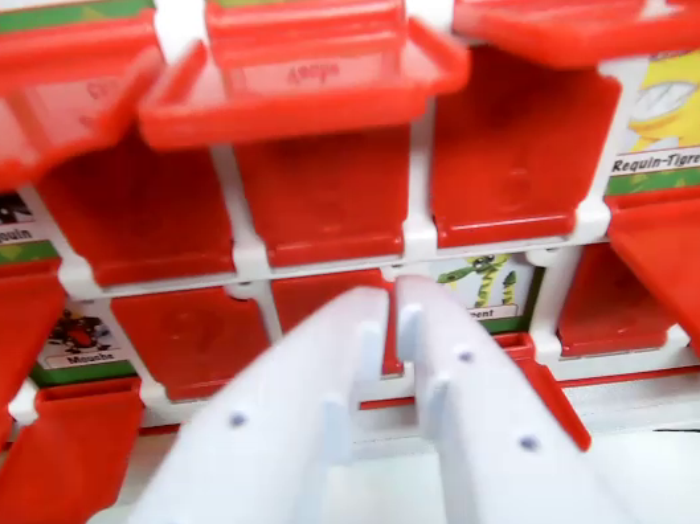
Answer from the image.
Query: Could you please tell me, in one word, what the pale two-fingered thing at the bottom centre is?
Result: Gripper
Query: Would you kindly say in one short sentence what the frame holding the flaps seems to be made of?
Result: The frame seems to be made of plastic.
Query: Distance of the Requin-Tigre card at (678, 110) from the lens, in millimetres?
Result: 80 millimetres
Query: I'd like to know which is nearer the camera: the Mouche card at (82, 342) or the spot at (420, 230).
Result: The spot at (420, 230)
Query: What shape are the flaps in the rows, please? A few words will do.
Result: Roughly rectangular
